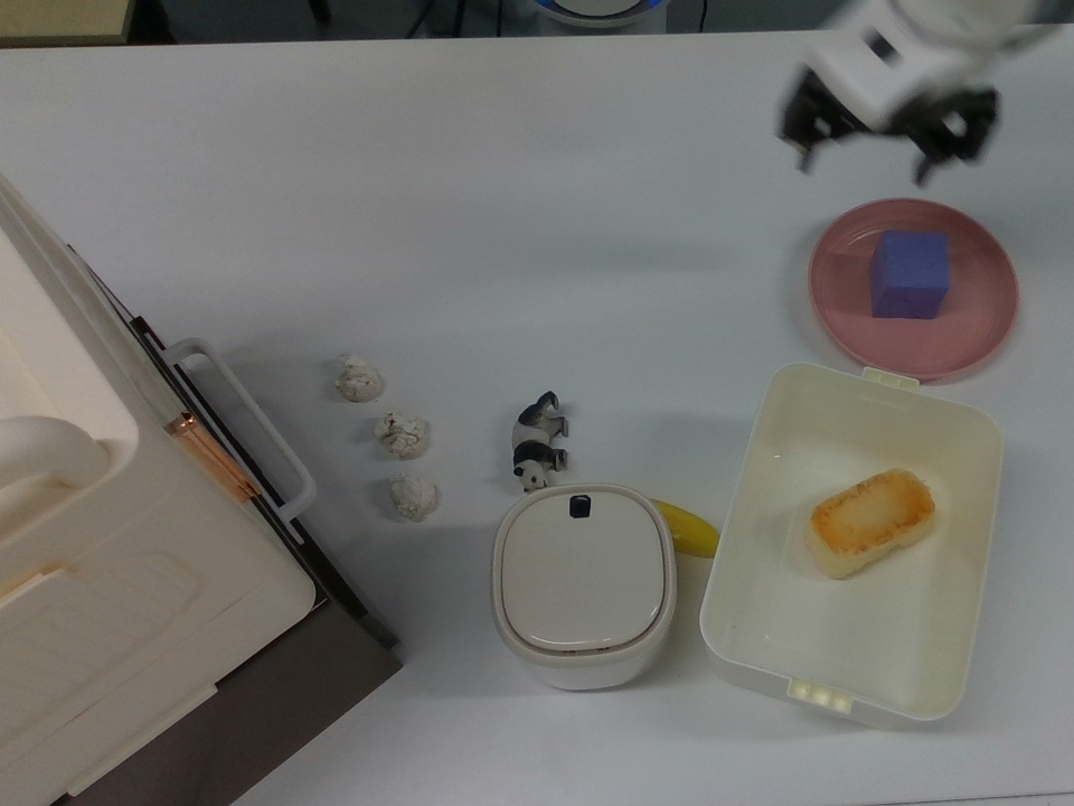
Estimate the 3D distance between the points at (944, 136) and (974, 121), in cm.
4.6
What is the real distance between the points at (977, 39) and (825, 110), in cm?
17.2
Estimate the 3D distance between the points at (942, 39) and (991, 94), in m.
0.141
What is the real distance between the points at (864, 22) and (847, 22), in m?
0.010
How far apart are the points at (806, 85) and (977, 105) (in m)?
0.121
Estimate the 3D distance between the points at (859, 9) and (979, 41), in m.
0.072
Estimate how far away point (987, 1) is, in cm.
55.0
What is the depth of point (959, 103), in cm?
69.9
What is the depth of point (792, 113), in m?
0.711
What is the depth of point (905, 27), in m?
0.583
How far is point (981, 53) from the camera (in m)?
0.591
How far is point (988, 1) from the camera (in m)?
0.550
